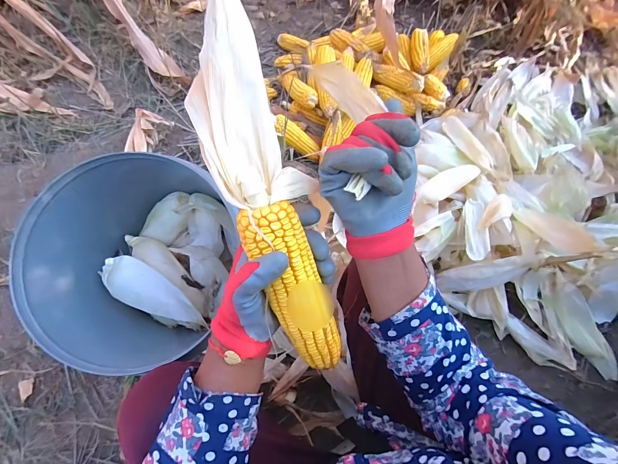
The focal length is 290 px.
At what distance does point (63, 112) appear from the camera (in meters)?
0.885

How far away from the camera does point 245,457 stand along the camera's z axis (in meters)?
0.286

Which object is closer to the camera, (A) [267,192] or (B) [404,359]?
(A) [267,192]

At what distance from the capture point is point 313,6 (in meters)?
1.139

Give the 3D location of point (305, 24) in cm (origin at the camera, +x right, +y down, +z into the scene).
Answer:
(-1.3, -78.5, 110.9)

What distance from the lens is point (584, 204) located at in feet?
2.490

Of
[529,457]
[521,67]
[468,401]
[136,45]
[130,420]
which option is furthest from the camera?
[521,67]

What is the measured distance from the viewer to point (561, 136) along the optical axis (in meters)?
0.941

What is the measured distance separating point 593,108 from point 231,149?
1416 millimetres

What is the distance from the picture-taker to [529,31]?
1101 millimetres

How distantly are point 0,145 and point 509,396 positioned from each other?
128.5cm

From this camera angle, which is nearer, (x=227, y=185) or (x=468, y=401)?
(x=227, y=185)

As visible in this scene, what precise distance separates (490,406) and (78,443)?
0.871m

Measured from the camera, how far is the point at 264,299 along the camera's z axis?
0.877 ft

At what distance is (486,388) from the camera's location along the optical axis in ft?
0.929

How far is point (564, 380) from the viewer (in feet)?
2.315

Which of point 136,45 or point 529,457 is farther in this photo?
point 136,45

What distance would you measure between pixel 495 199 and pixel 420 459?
2.154 feet

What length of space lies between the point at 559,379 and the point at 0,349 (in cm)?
134.8

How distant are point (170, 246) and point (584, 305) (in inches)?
38.33

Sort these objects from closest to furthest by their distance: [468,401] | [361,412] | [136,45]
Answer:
[468,401] → [361,412] → [136,45]

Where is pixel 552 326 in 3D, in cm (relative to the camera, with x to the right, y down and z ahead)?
(59.1, 22.9, 71.5)

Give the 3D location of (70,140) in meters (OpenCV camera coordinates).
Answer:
(-0.720, -0.276, 0.888)
